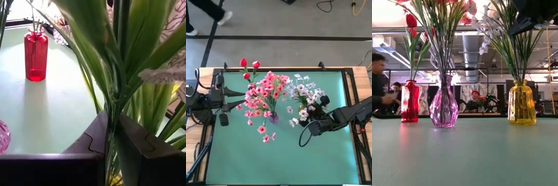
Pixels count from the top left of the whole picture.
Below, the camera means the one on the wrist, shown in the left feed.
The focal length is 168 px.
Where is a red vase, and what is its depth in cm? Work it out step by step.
Pixel: (35, 57)
Edges: (36, 31), (36, 81)
Size in pixels = 81 - 31 = 50 px
Actual size ~ 12.7 cm
Depth = focal length * actual size / size in pixels = 168 * 12.7 / 50 = 42.7 cm
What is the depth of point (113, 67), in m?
0.088
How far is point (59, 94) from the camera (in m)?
0.425
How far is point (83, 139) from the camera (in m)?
0.067
